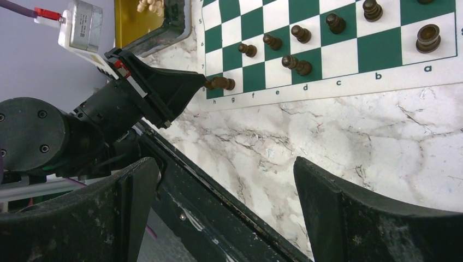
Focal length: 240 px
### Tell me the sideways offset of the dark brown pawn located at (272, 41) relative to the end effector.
right: 0.054 metres

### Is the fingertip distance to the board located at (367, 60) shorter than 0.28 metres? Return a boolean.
true

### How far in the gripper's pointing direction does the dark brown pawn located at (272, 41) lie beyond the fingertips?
about 0.188 metres

